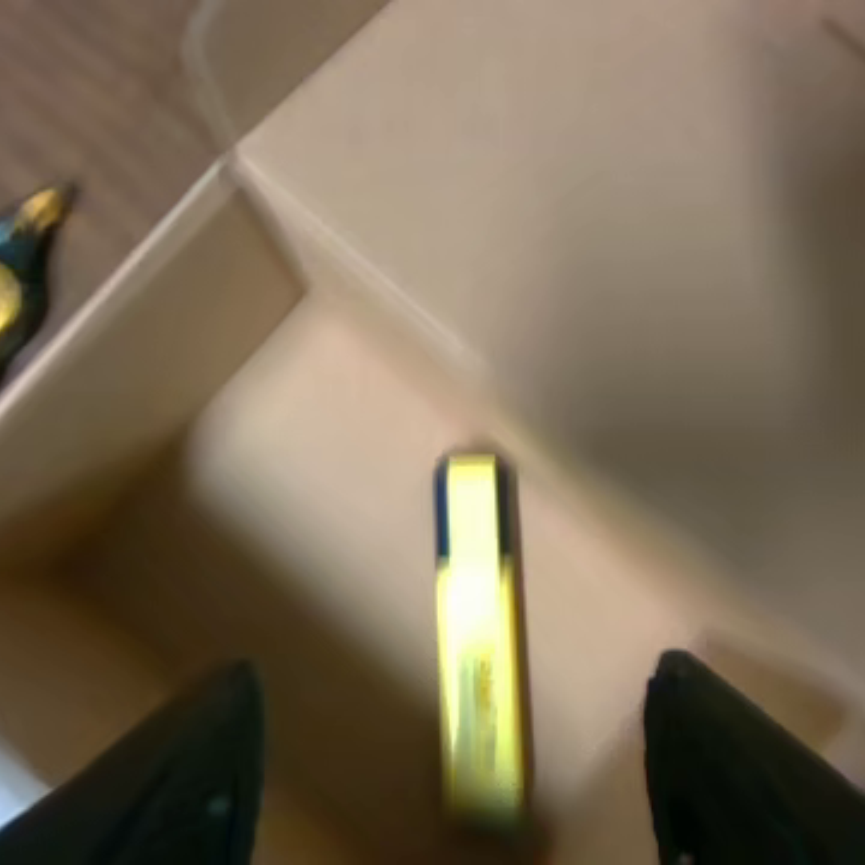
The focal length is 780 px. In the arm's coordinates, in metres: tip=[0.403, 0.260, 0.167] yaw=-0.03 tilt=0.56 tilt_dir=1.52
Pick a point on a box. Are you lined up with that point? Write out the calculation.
Box: at (604, 236)
Where the gripper would land: (446, 600)
Offset right in the picture ≈ 0.035 m
Offset up in the picture ≈ 0.089 m
Picture right, in the arm's axes = (cos(yaw), sin(yaw)) = (cos(-0.03), sin(-0.03)) = (1.000, -0.030)
Picture up, in the arm's axes = (-sin(yaw), cos(yaw)) = (0.030, 1.000)
Move = offset right × picture right + offset up × picture up = 0.035 × (1.000, -0.030) + 0.089 × (0.030, 1.000) = (0.038, 0.088) m
Target = tip + move = (0.403, 0.260) + (0.038, 0.088) = (0.441, 0.348) m
Distance to move = √(0.038² + 0.088²) = 0.096 m
Lined up (within 0.02 m)? 0.096 ≥ 0.02, so no
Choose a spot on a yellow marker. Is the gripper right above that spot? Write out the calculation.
Yellow marker: at (474, 527)
Where the gripper would land: (446, 600)
Offset right in the picture ≈ 0.008 m
Offset up in the picture ≈ 0.024 m
Picture right, in the arm's axes = (cos(yaw), sin(yaw)) = (cos(-0.03), sin(-0.03)) = (1.000, -0.030)
Picture up, in the arm's axes = (-sin(yaw), cos(yaw)) = (0.030, 1.000)
Move = offset right × picture right + offset up × picture up = 0.008 × (1.000, -0.030) + 0.024 × (0.030, 1.000) = (0.009, 0.024) m
Target = tip + move = (0.403, 0.260) + (0.009, 0.024) = (0.412, 0.284) m
Distance to move = √(0.009² + 0.024²) = 0.026 m
Lined up (within 0.02 m)? 0.026 ≥ 0.02, so no
